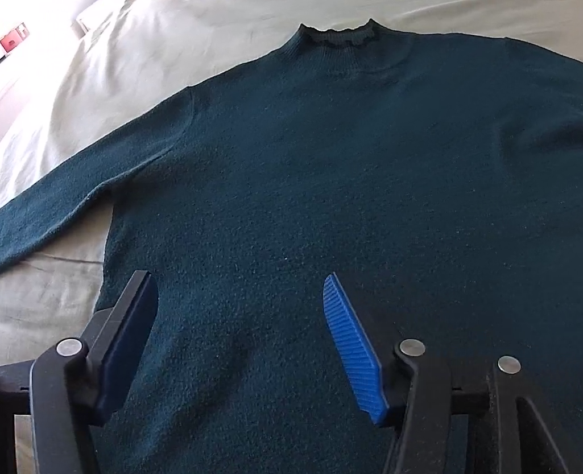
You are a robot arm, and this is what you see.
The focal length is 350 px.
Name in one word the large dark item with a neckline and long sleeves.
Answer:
Shirt
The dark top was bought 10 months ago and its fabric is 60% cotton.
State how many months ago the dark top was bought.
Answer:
The dark top was bought 10 months ago.
How far off is the spot at (186,58) from whoever took this picture, in inches?
Answer:
approximately 18.9 inches
From where this photo was taken, how far away is the bed at (136,61), in inches?
Answer:
approximately 20.9 inches
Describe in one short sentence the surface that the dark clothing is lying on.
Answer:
It is lying on a pale fabric surface.
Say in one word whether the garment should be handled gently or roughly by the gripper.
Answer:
Gently
